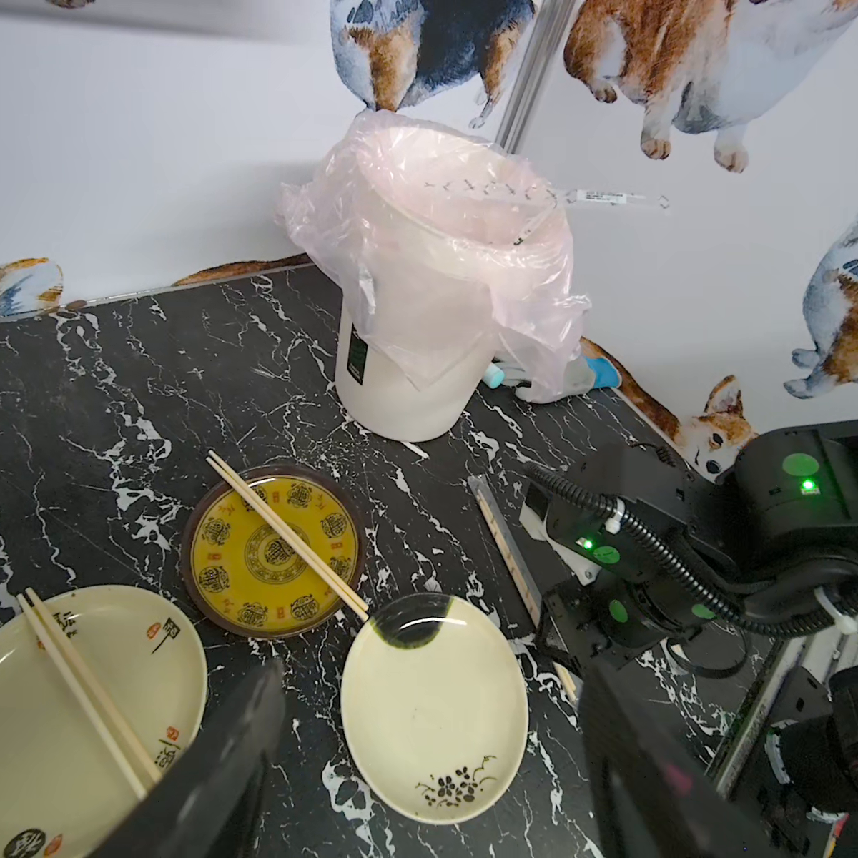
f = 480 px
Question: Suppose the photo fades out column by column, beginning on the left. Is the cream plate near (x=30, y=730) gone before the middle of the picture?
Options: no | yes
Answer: yes

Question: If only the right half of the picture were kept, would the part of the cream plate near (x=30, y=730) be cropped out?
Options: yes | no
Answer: yes

